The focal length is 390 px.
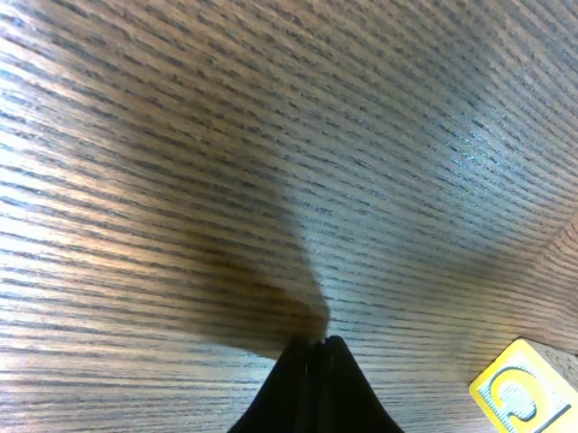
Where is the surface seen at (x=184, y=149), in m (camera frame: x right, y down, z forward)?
(-0.016, -0.010, 0.063)

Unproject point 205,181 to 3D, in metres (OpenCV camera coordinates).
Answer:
(-0.014, -0.006, 0.067)

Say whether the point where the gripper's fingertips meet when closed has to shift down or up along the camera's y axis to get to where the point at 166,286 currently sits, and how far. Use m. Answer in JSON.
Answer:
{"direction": "up", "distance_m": 0.021}

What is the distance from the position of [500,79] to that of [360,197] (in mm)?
36

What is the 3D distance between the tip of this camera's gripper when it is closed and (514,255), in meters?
0.063

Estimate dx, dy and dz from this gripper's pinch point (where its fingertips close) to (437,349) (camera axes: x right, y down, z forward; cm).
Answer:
(4.0, 0.8, 2.5)

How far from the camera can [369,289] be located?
3.72 inches

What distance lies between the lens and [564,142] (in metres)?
0.088

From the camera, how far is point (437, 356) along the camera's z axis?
0.123 meters

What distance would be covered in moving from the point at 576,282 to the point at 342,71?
0.393 ft

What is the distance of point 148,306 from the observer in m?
0.077

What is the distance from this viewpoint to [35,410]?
83 millimetres

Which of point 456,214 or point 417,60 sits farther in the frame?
point 456,214

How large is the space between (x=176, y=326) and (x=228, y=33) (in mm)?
57

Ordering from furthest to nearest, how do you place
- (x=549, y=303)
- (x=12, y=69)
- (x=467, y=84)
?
(x=549, y=303)
(x=467, y=84)
(x=12, y=69)

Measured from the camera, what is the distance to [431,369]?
127 millimetres

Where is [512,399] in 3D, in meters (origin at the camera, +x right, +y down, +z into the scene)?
(0.078, 0.064, 0.129)

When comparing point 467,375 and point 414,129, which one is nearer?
point 414,129

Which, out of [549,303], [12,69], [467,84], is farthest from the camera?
[549,303]

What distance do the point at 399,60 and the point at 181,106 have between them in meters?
0.036

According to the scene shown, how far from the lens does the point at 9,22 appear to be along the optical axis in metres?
0.049

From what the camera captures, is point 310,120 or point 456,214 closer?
point 310,120

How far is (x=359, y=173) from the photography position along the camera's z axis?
0.075 m

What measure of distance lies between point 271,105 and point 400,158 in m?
0.029

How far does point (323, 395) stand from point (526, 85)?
74 mm

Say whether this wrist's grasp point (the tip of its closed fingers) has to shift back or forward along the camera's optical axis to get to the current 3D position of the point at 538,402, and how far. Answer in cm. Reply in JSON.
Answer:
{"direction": "forward", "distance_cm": 2.7}

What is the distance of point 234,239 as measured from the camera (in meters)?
0.075
